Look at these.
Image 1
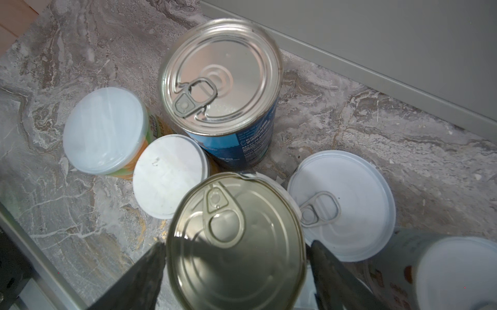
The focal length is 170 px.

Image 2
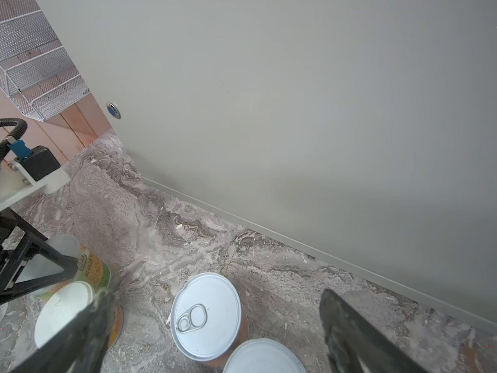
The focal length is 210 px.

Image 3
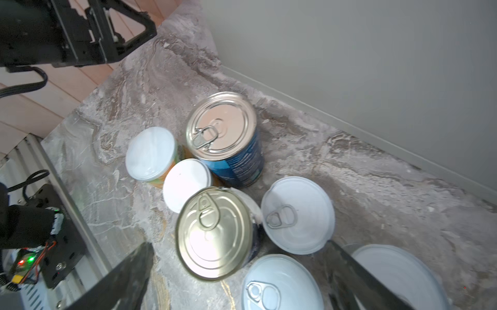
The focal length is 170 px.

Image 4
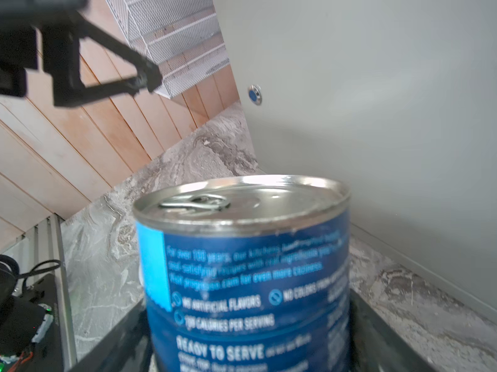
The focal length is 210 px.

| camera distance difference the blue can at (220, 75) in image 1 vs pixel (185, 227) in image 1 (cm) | 3.0 |
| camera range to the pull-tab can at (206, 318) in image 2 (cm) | 20.9 |
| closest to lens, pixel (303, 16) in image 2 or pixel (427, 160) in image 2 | pixel (303, 16) in image 2 |
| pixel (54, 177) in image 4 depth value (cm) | 52.7 |
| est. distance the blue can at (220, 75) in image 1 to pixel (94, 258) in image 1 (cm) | 24.7 |
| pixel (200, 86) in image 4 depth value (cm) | 68.4 |
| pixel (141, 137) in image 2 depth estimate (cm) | 31.8 |
